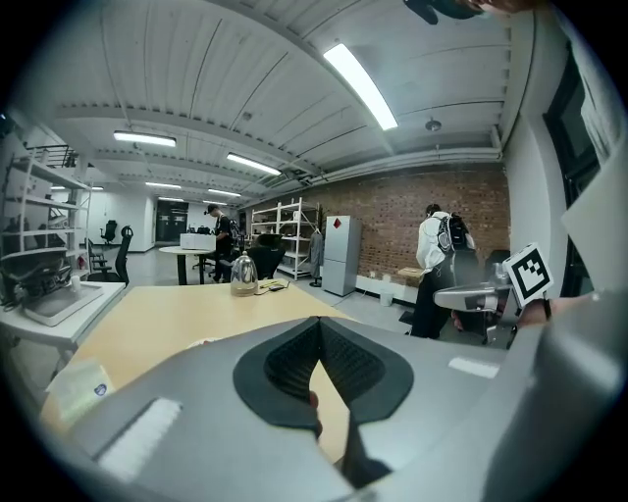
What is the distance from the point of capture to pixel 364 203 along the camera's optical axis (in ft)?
9.573

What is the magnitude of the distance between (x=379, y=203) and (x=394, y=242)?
823mm

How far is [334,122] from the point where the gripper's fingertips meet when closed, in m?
2.609

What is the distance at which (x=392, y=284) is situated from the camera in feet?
8.309

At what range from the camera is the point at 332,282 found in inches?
107.86

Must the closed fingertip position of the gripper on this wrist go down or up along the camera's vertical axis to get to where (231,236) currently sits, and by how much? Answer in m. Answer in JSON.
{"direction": "up", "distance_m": 0.227}

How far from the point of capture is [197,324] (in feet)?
1.366

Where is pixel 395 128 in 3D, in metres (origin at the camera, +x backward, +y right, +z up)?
(-1.756, 1.222, 1.822)

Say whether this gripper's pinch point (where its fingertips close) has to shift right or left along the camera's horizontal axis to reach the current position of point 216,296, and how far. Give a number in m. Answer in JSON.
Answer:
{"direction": "left", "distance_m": 0.525}

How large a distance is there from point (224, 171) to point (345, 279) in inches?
162.47

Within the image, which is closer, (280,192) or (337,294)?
(337,294)

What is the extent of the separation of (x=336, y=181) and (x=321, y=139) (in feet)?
3.897

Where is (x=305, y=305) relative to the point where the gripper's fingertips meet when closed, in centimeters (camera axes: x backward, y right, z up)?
(-59.8, -6.2, -24.0)

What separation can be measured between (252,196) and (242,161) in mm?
2846

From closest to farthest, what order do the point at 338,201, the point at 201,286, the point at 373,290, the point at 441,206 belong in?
the point at 201,286 → the point at 441,206 → the point at 373,290 → the point at 338,201

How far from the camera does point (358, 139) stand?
220.0cm

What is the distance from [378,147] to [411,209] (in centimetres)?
130.2

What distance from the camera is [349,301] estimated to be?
2491mm

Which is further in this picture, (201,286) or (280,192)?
(280,192)

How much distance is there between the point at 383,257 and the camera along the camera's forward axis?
2.663 m

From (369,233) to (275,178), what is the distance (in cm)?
289.2

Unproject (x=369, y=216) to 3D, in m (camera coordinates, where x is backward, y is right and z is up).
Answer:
(-2.848, 1.063, 0.618)

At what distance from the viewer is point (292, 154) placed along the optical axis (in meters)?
2.861

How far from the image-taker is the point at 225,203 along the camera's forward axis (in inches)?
192.16

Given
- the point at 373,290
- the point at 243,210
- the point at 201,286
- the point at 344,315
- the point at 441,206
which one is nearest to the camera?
the point at 344,315

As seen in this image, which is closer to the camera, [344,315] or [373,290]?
[344,315]

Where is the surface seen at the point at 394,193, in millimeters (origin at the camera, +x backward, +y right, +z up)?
(-2495, 1466, 998)
